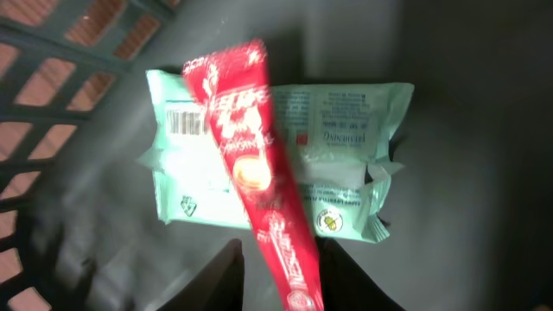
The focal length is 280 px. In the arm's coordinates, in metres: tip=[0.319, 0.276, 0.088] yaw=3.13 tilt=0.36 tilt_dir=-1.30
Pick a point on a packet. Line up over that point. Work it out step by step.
Packet: pixel (225, 76)
Spot straight below the gripper: (283, 227)
Gap right in the picture: about -0.024 m
Gap up in the picture: about 0.063 m
Picture right, in the arm's axes = (cos(yaw), sin(yaw)) = (cos(3.13), sin(3.13)) = (-1.000, 0.012)
Picture up, in the arm's axes = (-sin(yaw), cos(yaw)) = (-0.012, -1.000)
Move = gap right * picture right + gap up * picture up = -0.024 * (-1.000, 0.012) + 0.063 * (-0.012, -1.000) = (0.023, -0.063) m
Goal = tip + move = (0.319, 0.276) + (0.023, -0.063) = (0.342, 0.213) m
Length of the move = sqrt(0.023^2 + (-0.063)^2) = 0.067 m
Lined up before moving (within 0.02 m)? 0.067 >= 0.02, so no
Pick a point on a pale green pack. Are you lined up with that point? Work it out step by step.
Pale green pack: pixel (339, 120)
Spot straight below the gripper: (283, 227)
Gap right in the picture: about 0.024 m
Gap up in the picture: about 0.046 m
Picture right, in the arm's axes = (cos(yaw), sin(yaw)) = (cos(3.13), sin(3.13)) = (-1.000, 0.012)
Picture up, in the arm's axes = (-sin(yaw), cos(yaw)) = (-0.012, -1.000)
Move = gap right * picture right + gap up * picture up = 0.024 * (-1.000, 0.012) + 0.046 * (-0.012, -1.000) = (-0.025, -0.046) m
Goal = tip + move = (0.319, 0.276) + (-0.025, -0.046) = (0.294, 0.230) m
Length of the move = sqrt((-0.025)^2 + (-0.046)^2) = 0.052 m
Lined up (within 0.02 m)? 0.052 >= 0.02, so no
